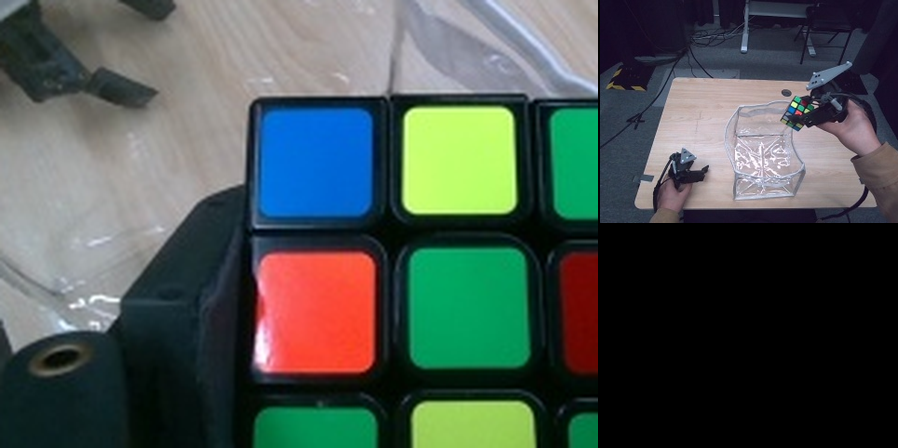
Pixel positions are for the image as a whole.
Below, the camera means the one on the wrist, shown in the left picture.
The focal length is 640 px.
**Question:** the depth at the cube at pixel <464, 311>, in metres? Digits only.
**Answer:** 0.077

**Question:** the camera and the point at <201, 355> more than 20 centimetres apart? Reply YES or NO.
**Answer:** NO.

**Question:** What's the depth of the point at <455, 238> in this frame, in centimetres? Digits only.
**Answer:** 7.9

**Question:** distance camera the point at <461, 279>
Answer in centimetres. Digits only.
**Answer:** 7.8

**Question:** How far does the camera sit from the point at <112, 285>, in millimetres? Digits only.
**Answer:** 408

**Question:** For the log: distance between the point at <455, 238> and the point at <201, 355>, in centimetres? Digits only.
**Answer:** 3.3

